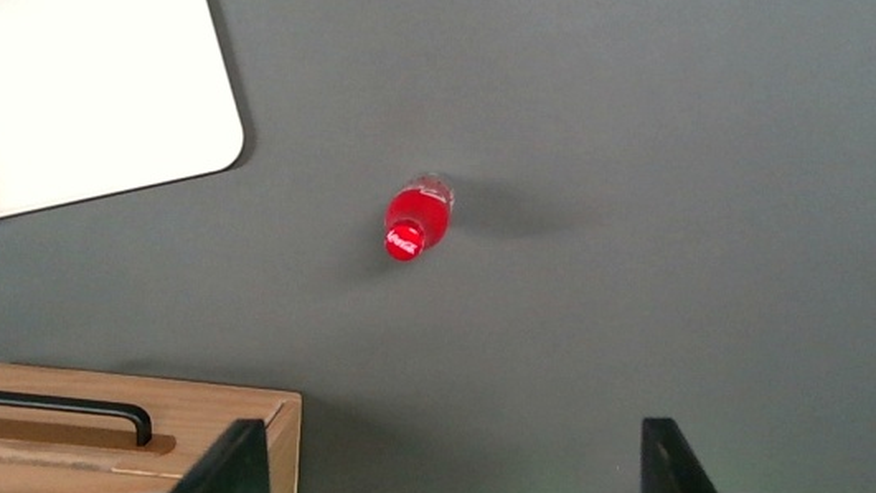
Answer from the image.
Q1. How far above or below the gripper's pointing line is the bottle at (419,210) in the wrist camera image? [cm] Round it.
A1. Looks like 1 cm up.

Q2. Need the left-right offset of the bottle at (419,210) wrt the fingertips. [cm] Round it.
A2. 5 cm to the left, more or less.

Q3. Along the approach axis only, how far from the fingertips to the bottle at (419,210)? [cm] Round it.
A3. 36 cm forward.

